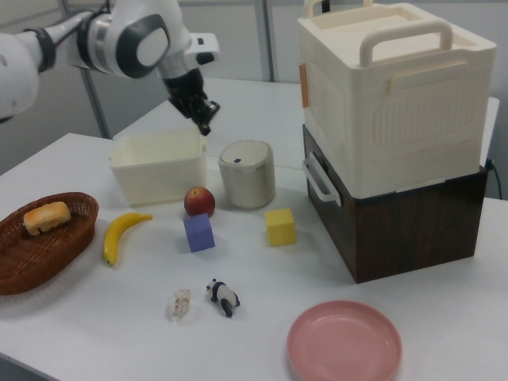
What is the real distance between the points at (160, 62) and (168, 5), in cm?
10.3
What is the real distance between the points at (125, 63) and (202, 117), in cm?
26.4
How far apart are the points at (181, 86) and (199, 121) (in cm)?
10.8
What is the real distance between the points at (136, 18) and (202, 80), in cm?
20.3
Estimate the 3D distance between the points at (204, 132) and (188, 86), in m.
0.141
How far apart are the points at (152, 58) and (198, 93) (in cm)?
16.3
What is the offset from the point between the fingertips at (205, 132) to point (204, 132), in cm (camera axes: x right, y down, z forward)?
-0.2, 0.2, -1.6
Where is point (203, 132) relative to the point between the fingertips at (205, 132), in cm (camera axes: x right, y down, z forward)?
-0.4, 0.4, -1.6
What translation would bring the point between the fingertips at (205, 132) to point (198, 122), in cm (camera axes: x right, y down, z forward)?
-1.1, -1.5, -4.2
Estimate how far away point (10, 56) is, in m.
0.597
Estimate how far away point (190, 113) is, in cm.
100.0
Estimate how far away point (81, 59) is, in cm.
80.9
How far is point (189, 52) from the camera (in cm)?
86.3
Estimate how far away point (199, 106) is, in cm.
96.2
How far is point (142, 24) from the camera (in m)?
0.764
